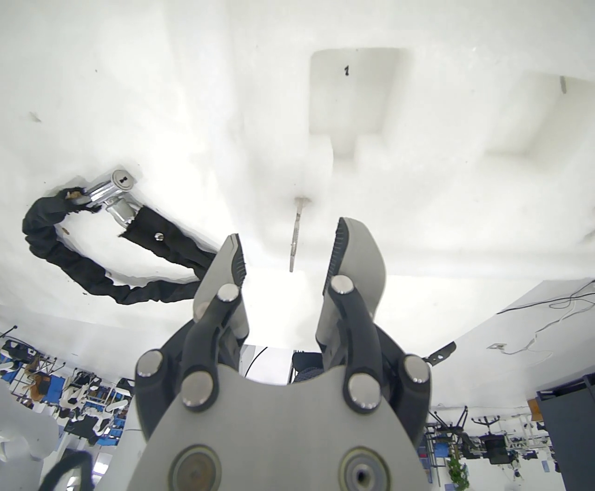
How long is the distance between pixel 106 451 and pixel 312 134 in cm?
675.8

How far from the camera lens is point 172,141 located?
14.4 centimetres

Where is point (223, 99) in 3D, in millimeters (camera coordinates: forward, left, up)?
(123, 37, 78)

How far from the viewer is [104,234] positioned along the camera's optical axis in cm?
22.3

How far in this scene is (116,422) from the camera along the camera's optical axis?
13.306ft

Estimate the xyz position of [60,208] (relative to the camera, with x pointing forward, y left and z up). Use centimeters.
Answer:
(16.7, 18.4, 2.2)

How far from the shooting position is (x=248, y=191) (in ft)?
0.548

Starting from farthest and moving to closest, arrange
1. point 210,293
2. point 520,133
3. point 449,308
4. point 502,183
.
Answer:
point 449,308
point 502,183
point 520,133
point 210,293

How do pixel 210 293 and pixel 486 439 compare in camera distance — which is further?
pixel 486 439

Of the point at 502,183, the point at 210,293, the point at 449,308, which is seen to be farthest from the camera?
the point at 449,308

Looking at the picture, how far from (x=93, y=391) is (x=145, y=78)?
21.874ft

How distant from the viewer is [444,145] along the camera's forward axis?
127 millimetres

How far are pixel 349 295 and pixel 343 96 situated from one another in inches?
4.08

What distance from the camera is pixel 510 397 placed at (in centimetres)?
272.3

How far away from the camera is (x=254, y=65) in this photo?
0.109m

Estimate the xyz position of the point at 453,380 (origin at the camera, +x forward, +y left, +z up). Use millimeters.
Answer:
(2264, -1834, -1599)

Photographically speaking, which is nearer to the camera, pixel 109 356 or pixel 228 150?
pixel 228 150

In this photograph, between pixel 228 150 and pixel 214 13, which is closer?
pixel 214 13

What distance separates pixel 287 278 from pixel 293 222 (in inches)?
3.23

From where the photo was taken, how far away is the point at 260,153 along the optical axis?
0.472 feet

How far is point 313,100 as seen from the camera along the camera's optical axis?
11.9 centimetres

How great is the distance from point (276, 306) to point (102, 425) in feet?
21.048

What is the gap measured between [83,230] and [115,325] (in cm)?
30.4
